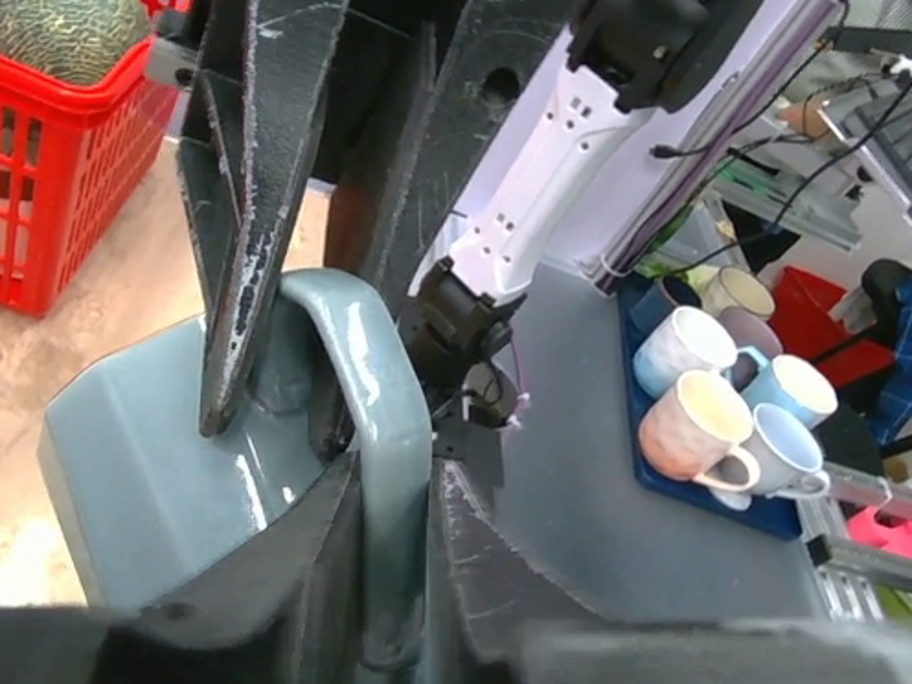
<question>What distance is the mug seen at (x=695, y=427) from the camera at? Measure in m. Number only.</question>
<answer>0.718</answer>
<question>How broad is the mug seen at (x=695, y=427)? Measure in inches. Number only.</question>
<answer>5.0</answer>
